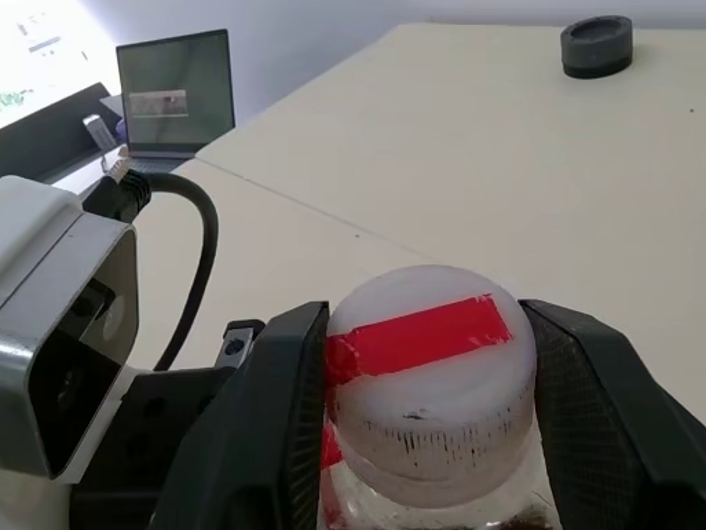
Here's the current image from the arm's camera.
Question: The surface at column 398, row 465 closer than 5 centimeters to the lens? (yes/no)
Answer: no

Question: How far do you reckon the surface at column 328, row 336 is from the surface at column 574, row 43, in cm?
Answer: Approximately 49.5 centimeters.

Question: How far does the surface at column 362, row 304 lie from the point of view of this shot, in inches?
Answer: About 3.8 inches from the camera.

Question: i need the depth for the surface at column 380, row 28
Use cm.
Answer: 82.1 centimeters from the camera.

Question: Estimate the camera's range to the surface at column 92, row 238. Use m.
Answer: About 0.108 meters from the camera.

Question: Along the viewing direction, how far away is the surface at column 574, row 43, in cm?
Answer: It's roughly 48.9 centimeters from the lens.

